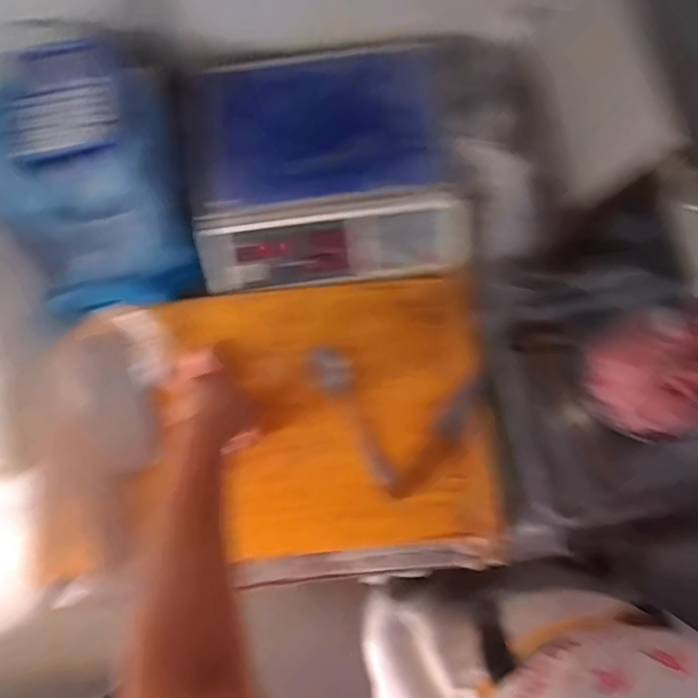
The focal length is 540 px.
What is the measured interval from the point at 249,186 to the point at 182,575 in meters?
0.58

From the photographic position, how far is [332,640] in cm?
130.8

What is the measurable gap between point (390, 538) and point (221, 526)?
302 mm

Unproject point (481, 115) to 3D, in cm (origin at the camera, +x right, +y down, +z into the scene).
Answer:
(18.5, -31.8, 79.6)

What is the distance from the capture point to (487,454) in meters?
0.69

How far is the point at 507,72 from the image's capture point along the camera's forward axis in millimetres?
823

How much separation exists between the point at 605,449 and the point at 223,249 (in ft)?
1.95

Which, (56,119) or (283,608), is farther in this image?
(283,608)

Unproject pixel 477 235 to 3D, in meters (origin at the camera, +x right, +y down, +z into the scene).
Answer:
(0.192, -0.165, 0.834)

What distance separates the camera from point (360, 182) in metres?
0.78

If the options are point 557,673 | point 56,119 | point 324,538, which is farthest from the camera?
point 56,119

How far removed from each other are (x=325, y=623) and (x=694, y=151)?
124.3 centimetres

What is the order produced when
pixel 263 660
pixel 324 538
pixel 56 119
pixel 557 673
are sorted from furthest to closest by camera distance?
pixel 263 660 > pixel 56 119 > pixel 324 538 > pixel 557 673

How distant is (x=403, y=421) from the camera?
27.77 inches

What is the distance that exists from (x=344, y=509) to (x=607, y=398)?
36.4cm

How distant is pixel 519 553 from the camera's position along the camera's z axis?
0.69 meters

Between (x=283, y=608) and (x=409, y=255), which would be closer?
(x=409, y=255)

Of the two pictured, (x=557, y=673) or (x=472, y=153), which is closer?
(x=557, y=673)

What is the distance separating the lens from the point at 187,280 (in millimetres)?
816

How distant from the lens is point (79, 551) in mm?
704

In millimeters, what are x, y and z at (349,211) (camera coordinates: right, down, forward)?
(1, -186, 779)

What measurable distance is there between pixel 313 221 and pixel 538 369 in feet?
1.24

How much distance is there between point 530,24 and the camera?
0.79 m
